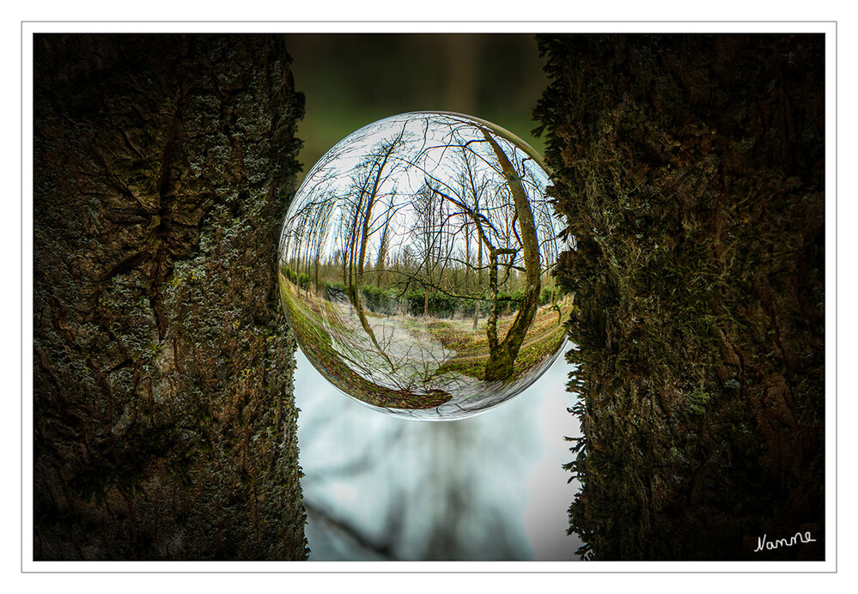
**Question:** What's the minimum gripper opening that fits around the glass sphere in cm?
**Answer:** Roughly 8.0 cm.

